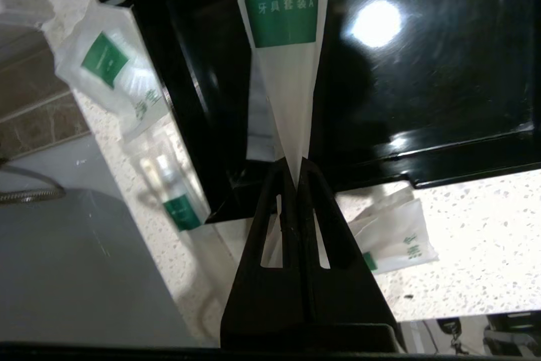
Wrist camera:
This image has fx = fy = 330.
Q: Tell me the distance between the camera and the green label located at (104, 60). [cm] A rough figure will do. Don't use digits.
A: Twenty-two centimetres
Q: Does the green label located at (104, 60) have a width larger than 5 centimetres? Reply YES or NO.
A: NO
